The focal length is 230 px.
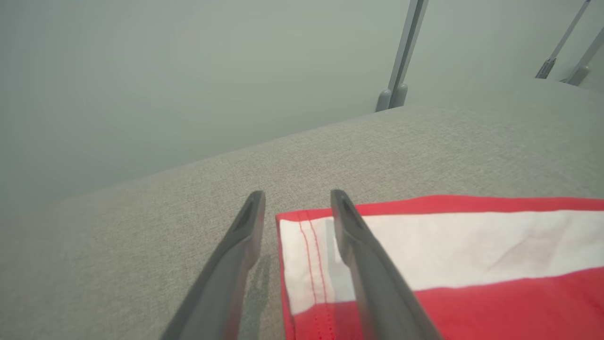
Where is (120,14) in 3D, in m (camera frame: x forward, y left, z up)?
(0.284, 0.227, 0.191)

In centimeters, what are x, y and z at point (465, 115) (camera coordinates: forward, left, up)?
(31.1, -22.6, 6.7)

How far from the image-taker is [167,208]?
18.8 cm

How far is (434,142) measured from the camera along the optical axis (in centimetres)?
25.8

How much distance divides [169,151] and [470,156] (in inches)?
18.09

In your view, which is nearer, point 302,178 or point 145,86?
point 302,178

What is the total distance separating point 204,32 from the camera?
34.5cm

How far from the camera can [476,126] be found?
0.287 meters

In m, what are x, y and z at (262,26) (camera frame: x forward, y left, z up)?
(0.381, 0.062, 0.229)

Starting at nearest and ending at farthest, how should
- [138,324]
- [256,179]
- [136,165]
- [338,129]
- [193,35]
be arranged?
[138,324] < [256,179] < [338,129] < [193,35] < [136,165]

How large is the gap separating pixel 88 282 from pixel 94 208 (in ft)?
0.240

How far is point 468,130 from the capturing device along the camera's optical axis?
280 millimetres

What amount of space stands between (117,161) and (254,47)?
30.4cm

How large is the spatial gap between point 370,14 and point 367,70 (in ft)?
0.380

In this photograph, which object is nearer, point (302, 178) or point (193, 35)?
point (302, 178)

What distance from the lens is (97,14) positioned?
273 millimetres

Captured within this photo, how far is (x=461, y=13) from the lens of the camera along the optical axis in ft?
1.863

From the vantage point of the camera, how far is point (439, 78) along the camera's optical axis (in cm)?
67.8

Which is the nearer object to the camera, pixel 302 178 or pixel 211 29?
pixel 302 178

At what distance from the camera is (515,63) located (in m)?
0.798

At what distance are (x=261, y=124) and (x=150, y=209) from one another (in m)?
0.331

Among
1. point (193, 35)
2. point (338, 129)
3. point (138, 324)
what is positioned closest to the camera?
point (138, 324)

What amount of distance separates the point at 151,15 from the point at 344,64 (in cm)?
36.0
